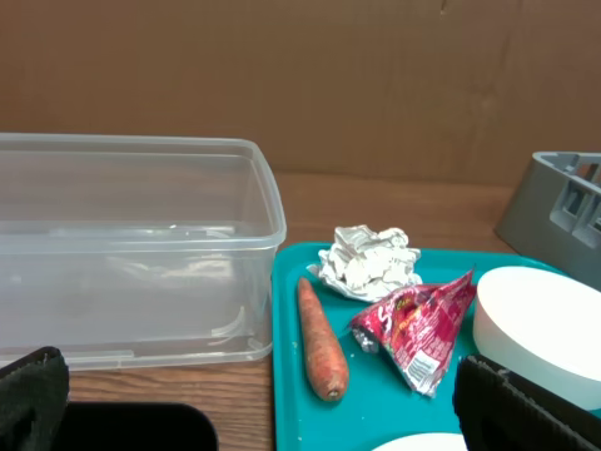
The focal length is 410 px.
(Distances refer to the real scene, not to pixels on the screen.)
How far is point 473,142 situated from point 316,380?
1.620ft

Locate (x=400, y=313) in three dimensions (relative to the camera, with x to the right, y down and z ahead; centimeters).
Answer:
(7.8, 7.0, 32.9)

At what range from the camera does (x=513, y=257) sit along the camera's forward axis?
449 mm

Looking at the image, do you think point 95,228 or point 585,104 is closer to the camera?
point 95,228

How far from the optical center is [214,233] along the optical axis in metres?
0.43

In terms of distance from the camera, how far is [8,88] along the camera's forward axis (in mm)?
537

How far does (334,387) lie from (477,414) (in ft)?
0.62

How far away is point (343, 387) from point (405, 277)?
13.9cm

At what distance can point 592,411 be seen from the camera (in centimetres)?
30.4

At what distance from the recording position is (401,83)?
22.73 inches

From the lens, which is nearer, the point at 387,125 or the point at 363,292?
the point at 363,292

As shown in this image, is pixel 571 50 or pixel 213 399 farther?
pixel 571 50

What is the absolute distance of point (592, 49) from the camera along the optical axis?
22.82 inches

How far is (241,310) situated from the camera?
34.3 centimetres

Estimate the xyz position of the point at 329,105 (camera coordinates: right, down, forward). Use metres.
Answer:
(0.040, -0.170, 0.585)

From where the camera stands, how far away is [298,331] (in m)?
0.32

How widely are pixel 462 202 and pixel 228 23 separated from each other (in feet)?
1.33
